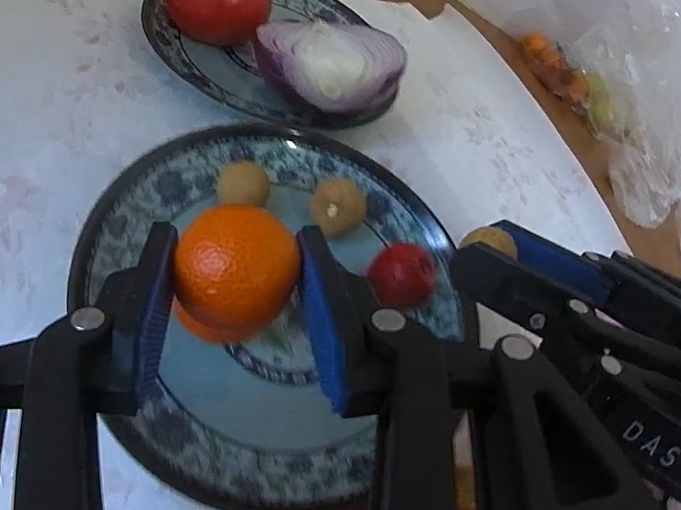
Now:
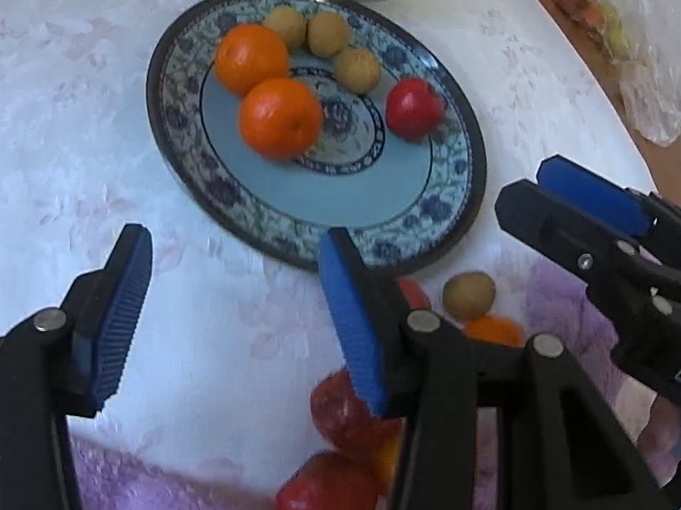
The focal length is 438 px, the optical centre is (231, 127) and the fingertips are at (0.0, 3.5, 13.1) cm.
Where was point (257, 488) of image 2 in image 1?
out of view
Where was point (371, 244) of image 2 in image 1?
[346, 464]
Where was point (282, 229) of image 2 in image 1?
[242, 466]
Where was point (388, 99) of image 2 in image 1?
[370, 267]
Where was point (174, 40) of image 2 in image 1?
[103, 220]
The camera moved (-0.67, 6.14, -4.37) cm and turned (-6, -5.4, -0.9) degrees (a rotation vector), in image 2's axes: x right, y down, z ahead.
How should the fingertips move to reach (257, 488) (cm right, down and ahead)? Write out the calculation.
Same point in image 1: out of view, so can't triangulate
Depth by eye: about 11.3 cm
Right of the camera: about 0.9 cm
Down from the camera: about 12.6 cm
From the fingertips = (right, down, depth) - fingertips = (0.9, 12.6, 11.3) - (0.0, 3.5, 13.1) = (0.9, 9.1, -1.8) cm
Between the fingers? no
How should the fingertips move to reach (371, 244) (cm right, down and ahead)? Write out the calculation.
Same point in image 1: (346, 464)
Lens distortion: too large to triangulate
Depth by eye: about 17.1 cm
Right of the camera: about 5.8 cm
Down from the camera: about 4.9 cm
From the fingertips = (right, down, depth) - fingertips = (5.8, 4.9, 17.1) - (0.0, 3.5, 13.1) = (5.8, 1.4, 4.0) cm
Between the fingers? no
